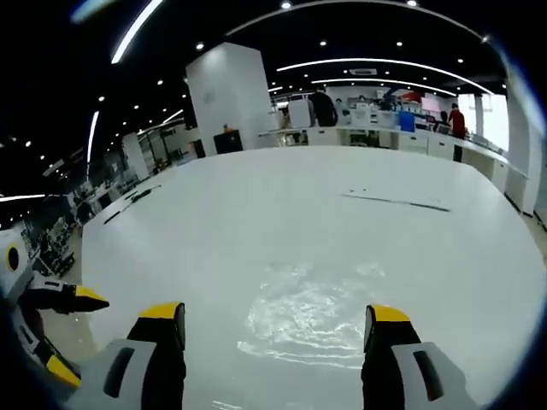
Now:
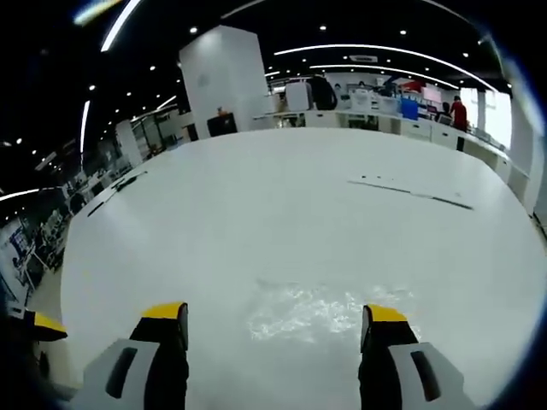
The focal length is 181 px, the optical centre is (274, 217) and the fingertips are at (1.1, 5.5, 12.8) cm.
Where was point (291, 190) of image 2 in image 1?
[293, 201]
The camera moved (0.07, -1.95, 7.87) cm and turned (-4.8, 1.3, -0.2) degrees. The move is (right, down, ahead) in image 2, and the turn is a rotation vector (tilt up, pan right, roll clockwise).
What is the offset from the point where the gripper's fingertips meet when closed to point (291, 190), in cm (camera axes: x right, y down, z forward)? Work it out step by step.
Match in image 1: (293, 201)
Lens distortion: small
With the camera's turn undone = (293, 201) rotated by (4.8, -1.3, 0.2) degrees = (289, 186)
Shift in y = 186 - 190 = -4 px, too small to triangulate
Depth: about 33.0 cm
Right of the camera = (x - centre x) * depth / focal length = (291 - 274) * 33.0 / 181 = 3.1 cm
Down from the camera = (y - centre y) * depth / focal length = (190 - 217) * 33.0 / 181 = -4.9 cm
From the fingertips = (right, down, depth) - fingertips = (3.1, -4.9, 33.0) - (1.1, 5.5, 12.8) = (2.0, -10.4, 20.2) cm
Between the fingers? no
